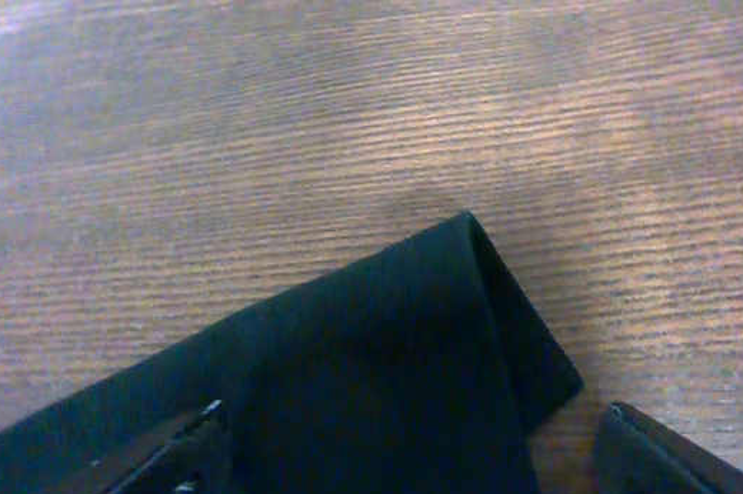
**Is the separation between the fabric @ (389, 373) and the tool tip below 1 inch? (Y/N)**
Y.

